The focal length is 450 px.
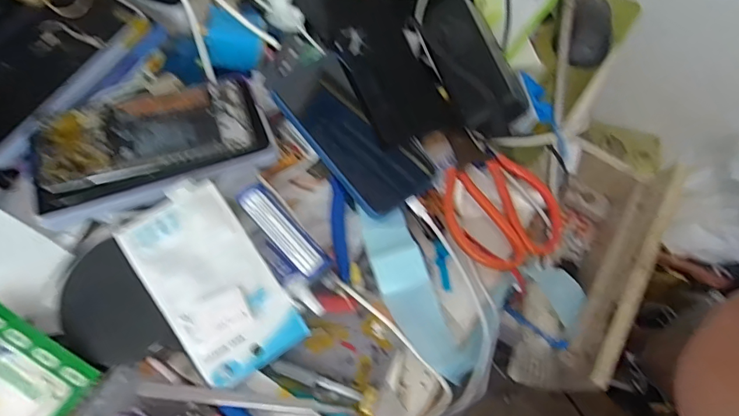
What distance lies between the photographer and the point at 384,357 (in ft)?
1.173

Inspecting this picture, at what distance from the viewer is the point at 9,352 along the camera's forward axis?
31.8 centimetres

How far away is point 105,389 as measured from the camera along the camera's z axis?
1.111 ft

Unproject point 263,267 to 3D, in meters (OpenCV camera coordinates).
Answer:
(-0.080, 0.045, 0.343)

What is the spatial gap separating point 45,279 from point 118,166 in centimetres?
10.5

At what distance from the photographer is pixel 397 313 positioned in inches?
14.03

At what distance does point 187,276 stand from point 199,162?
0.319 ft

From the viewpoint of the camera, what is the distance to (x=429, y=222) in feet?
1.304

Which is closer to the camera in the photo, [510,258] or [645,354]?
[510,258]

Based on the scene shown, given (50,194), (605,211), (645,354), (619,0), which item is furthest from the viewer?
(645,354)

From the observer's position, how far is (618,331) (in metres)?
0.494

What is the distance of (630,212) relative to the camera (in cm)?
62.6

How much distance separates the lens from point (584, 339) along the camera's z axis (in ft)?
1.742

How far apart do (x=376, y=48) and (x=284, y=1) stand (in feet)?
0.389

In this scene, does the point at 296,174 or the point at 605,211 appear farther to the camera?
the point at 605,211

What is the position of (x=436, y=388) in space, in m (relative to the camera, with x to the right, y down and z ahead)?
(0.053, 0.143, 0.357)

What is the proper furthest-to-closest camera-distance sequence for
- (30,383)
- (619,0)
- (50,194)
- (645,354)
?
(645,354) > (619,0) > (50,194) > (30,383)

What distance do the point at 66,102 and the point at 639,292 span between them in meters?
0.606

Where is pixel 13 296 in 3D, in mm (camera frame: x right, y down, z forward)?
(-274, 68, 348)

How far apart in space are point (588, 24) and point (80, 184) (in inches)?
20.96

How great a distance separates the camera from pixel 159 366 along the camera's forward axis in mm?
340

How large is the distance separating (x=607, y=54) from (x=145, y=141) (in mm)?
491

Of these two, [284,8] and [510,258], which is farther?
[284,8]
